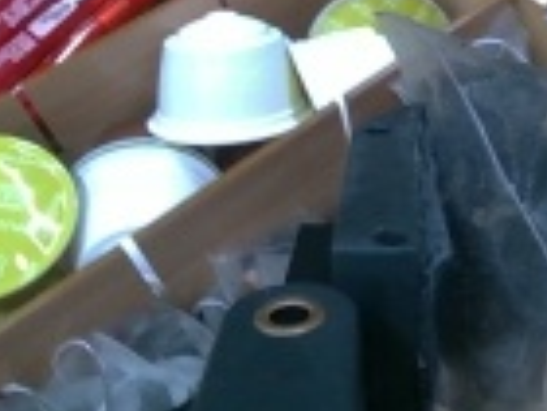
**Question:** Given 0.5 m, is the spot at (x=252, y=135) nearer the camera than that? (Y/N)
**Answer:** Y

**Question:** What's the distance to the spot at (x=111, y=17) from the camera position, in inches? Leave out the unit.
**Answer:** 11.2

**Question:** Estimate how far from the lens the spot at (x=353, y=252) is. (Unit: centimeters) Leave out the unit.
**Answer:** 7.4

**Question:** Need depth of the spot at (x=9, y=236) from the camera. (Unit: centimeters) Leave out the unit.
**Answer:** 24.9

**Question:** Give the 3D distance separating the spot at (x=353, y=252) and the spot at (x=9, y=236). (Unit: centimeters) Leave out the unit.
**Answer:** 19.1

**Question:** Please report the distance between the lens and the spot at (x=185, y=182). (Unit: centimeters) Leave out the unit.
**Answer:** 26.4

